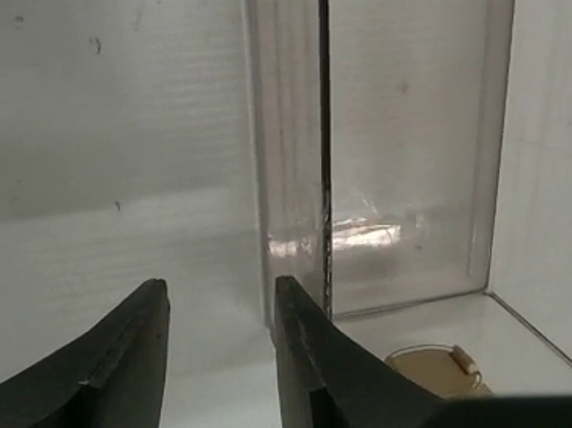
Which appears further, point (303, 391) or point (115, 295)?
point (115, 295)

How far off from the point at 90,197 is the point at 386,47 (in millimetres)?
92

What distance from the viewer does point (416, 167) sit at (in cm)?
19.2

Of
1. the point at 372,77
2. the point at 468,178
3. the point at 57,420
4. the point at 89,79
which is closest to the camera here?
the point at 57,420

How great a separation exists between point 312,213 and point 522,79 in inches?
2.90

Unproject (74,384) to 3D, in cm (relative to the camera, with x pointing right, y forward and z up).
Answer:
(-2.8, 8.2, -2.3)

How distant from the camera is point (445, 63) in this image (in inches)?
7.15

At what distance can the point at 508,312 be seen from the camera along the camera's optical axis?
8.51 inches

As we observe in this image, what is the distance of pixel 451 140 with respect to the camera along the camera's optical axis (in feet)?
0.630

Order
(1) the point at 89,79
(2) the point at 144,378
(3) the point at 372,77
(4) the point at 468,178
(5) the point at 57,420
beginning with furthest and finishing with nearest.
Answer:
(4) the point at 468,178
(3) the point at 372,77
(1) the point at 89,79
(2) the point at 144,378
(5) the point at 57,420

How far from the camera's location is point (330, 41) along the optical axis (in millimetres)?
170

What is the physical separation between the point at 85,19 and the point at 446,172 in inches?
4.50

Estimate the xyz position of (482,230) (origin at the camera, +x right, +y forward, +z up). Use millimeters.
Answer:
(64, 207, -5)

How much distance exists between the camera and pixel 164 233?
0.178 m

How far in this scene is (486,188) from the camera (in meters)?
0.202

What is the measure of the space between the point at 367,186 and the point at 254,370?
0.071 m

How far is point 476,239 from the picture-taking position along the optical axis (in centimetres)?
20.9

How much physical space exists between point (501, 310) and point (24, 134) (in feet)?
0.527

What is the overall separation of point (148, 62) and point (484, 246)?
0.124 m

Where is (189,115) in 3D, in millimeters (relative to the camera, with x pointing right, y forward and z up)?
(-26, 167, 27)

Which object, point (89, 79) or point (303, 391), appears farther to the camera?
point (89, 79)

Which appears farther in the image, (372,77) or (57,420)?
(372,77)

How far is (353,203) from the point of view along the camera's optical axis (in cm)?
19.1
